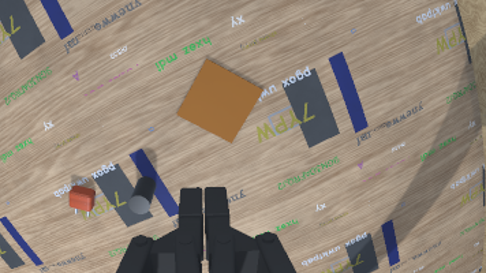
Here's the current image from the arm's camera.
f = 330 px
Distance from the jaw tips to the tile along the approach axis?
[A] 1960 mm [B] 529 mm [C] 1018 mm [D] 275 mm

[D] 275 mm

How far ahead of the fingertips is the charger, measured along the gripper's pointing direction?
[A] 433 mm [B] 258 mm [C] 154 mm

[B] 258 mm

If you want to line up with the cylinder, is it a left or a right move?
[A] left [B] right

[A] left

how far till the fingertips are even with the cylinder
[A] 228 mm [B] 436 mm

[A] 228 mm

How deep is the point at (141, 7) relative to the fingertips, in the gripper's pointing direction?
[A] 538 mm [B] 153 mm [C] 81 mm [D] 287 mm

[D] 287 mm

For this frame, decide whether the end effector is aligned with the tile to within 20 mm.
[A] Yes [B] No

[B] No

